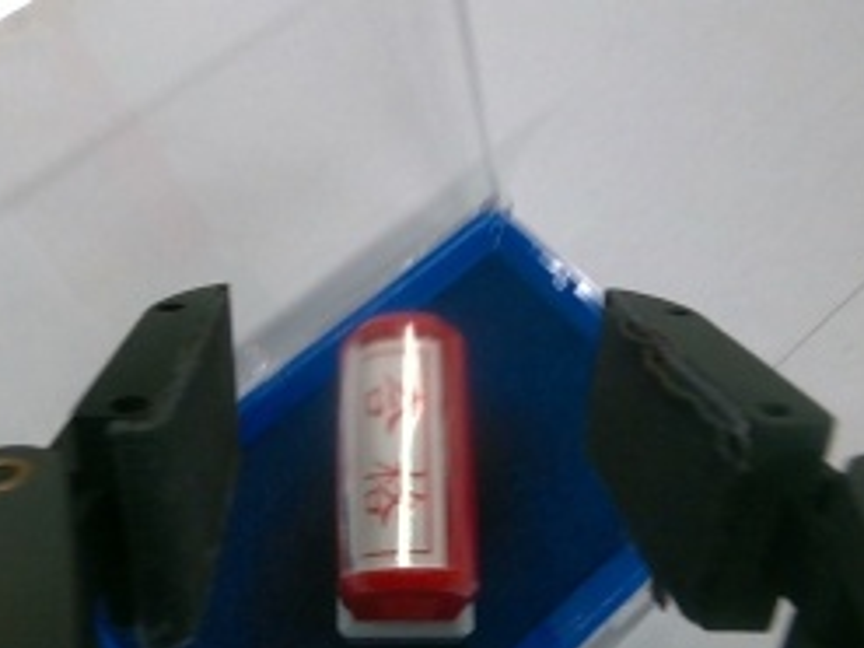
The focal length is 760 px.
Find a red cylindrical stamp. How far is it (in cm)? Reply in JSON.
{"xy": [397, 586], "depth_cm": 11.9}
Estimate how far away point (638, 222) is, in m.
0.19
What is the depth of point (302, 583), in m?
0.15
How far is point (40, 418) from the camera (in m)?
0.18
